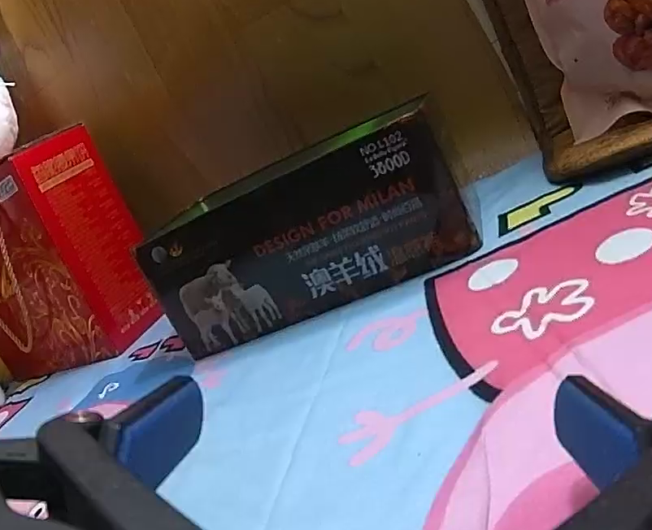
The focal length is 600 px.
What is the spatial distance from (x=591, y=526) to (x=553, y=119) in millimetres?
434

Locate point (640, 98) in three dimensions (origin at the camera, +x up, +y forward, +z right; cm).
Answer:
(11.0, 35.4, 20.8)

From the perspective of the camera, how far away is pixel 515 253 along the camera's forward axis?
11.66 inches

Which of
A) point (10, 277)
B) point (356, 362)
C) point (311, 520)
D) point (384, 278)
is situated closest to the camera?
point (311, 520)

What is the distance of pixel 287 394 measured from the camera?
0.281 meters

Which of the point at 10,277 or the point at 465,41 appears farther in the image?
the point at 10,277

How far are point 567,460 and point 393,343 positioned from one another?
0.127 m

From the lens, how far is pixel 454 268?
31.8cm

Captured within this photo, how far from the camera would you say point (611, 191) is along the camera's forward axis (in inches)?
11.73

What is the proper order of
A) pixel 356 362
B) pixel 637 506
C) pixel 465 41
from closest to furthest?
pixel 637 506 < pixel 356 362 < pixel 465 41

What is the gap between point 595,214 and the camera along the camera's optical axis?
28.4 centimetres

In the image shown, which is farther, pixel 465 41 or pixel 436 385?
pixel 465 41

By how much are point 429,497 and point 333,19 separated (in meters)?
0.391

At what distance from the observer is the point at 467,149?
1.584ft

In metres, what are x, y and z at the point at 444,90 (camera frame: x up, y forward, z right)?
(0.142, 0.472, 0.095)

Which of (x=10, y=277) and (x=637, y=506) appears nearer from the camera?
(x=637, y=506)

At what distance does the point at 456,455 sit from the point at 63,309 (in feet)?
1.394

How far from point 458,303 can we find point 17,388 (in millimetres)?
500

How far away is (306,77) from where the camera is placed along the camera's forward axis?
0.489m

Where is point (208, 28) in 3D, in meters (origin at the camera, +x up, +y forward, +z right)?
(0.201, 0.485, -0.103)

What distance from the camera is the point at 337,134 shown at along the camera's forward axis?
46.2cm

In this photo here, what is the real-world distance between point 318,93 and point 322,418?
0.322m

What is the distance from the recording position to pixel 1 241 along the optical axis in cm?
48.6
